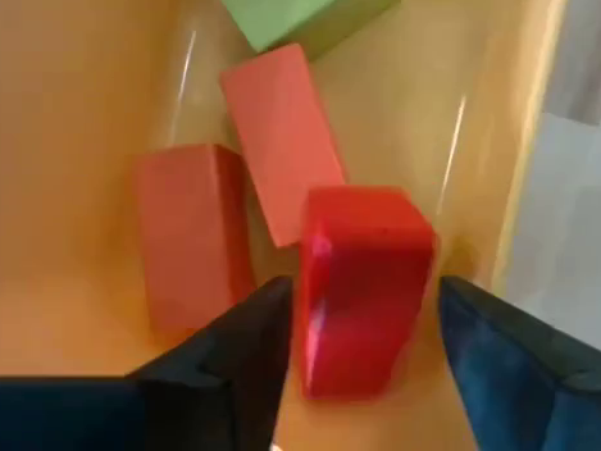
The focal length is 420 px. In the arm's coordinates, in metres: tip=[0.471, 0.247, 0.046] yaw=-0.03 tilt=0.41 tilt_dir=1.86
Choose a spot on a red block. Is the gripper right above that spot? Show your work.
Red block: pixel (360, 291)
Going straight down, the gripper lands at: (370, 296)
Offset right in the picture ≈ -0.001 m
Offset up in the picture ≈ 0.003 m
Picture right, in the arm's axes = (cos(yaw), sin(yaw)) = (cos(-0.03), sin(-0.03)) = (1.000, -0.030)
Picture up, in the arm's axes = (-sin(yaw), cos(yaw)) = (0.030, 1.000)
Move = offset right × picture right + offset up × picture up = -0.001 × (1.000, -0.030) + 0.003 × (0.030, 1.000) = (-0.001, 0.003) m
New position = tip + move = (0.471, 0.247) + (-0.001, 0.003) = (0.470, 0.250) m
Length of the move = √((-0.001)² + 0.003²) = 0.003 m
Lined up (within 0.02 m)? 0.003 < 0.02, so yes
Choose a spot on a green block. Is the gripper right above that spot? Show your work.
Green block: pixel (303, 16)
Going straight down, the gripper lands at: (370, 296)
Offset right in the picture ≈ -0.021 m
Offset up in the picture ≈ 0.085 m
Picture right, in the arm's axes = (cos(yaw), sin(yaw)) = (cos(-0.03), sin(-0.03)) = (1.000, -0.030)
Picture up, in the arm's axes = (-sin(yaw), cos(yaw)) = (0.030, 1.000)
Move = offset right × picture right + offset up × picture up = -0.021 × (1.000, -0.030) + 0.085 × (0.030, 1.000) = (-0.018, 0.086) m
New position = tip + move = (0.471, 0.247) + (-0.018, 0.086) = (0.453, 0.333) m
Length of the move = √((-0.018)² + 0.086²) = 0.088 m
Lined up (within 0.02 m)? 0.088 ≥ 0.02, so no
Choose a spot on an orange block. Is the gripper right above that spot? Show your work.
Orange block: pixel (285, 142)
Going straight down, the gripper lands at: (370, 296)
Offset right in the picture ≈ -0.026 m
Offset up in the picture ≈ 0.045 m
Picture right, in the arm's axes = (cos(yaw), sin(yaw)) = (cos(-0.03), sin(-0.03)) = (1.000, -0.030)
Picture up, in the arm's axes = (-sin(yaw), cos(yaw)) = (0.030, 1.000)
Move = offset right × picture right + offset up × picture up = -0.026 × (1.000, -0.030) + 0.045 × (0.030, 1.000) = (-0.025, 0.046) m
New position = tip + move = (0.471, 0.247) + (-0.025, 0.046) = (0.446, 0.293) m
Length of the move = √((-0.025)² + 0.046²) = 0.052 m
Lined up (within 0.02 m)? 0.052 ≥ 0.02, so no
